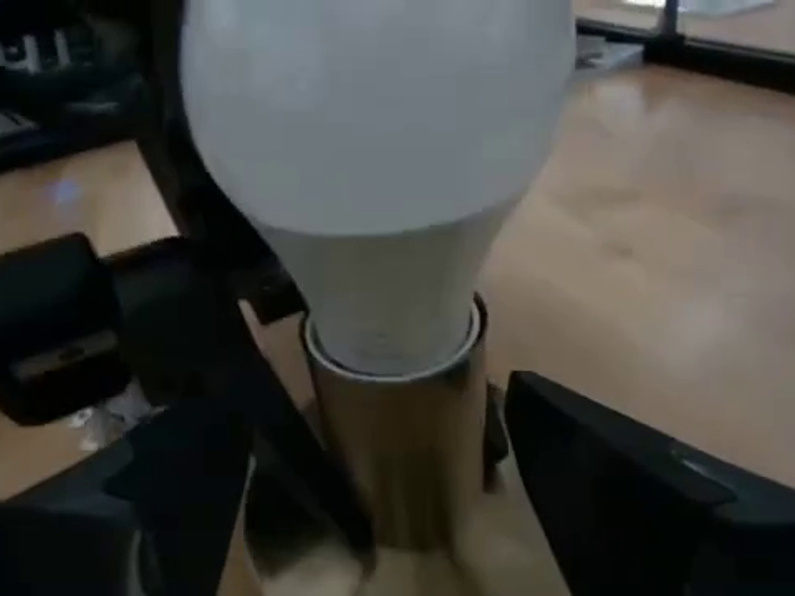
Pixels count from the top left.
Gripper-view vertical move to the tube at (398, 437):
Down.
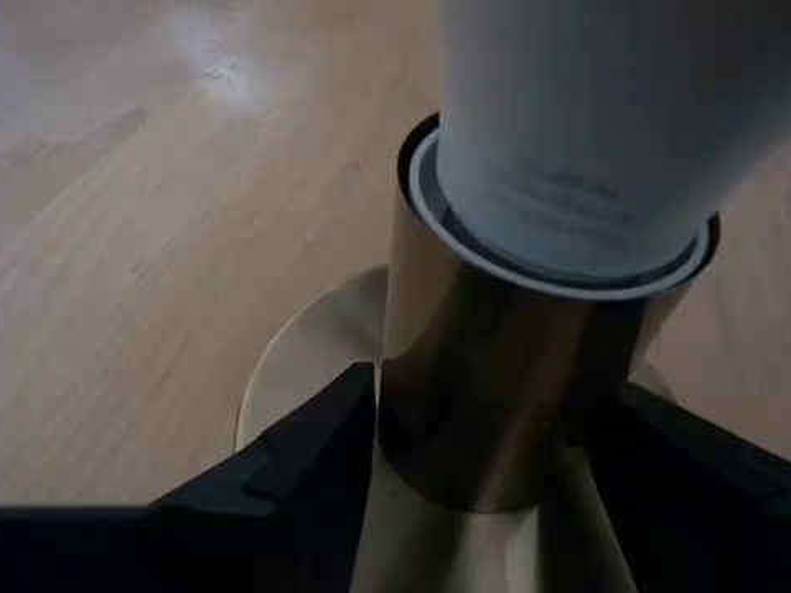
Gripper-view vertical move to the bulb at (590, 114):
Up.
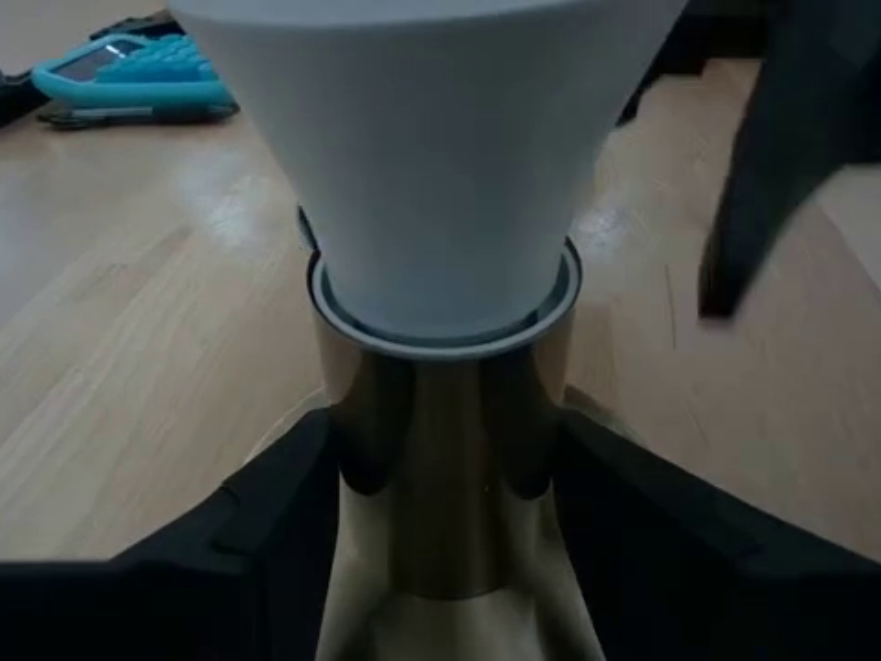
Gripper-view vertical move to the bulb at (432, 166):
Up.
